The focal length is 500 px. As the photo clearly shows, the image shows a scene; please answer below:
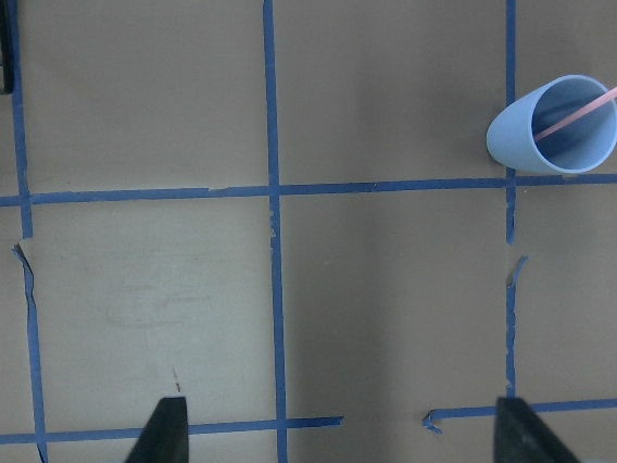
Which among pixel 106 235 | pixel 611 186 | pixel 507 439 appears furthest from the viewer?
pixel 611 186

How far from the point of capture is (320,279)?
1.669ft

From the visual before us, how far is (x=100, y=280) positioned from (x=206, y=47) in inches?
9.85

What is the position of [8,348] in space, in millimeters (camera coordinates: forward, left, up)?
(489, 296, -115)

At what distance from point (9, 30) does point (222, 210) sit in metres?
0.26

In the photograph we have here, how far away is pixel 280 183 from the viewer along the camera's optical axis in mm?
498

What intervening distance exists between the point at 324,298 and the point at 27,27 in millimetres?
385

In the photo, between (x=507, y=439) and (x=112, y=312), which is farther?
(x=112, y=312)

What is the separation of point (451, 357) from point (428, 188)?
0.18 metres

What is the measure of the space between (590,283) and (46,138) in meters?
0.57

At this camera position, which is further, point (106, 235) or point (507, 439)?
point (106, 235)

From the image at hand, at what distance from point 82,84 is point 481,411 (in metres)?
0.52

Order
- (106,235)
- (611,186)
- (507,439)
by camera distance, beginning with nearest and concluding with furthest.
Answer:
(507,439) < (106,235) < (611,186)

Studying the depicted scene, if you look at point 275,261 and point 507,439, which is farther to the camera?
point 275,261

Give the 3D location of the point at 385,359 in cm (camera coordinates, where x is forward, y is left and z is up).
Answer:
(52.0, -7.9, -13.1)

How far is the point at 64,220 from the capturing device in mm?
484

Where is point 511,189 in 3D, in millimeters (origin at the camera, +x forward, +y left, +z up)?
(517, -206, 43)

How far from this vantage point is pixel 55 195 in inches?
18.97

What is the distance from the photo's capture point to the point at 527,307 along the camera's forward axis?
0.53 metres

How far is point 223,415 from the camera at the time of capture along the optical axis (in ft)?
1.68

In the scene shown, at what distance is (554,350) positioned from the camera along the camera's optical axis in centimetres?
53.4

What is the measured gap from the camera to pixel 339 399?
520 millimetres

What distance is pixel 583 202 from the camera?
1.719ft
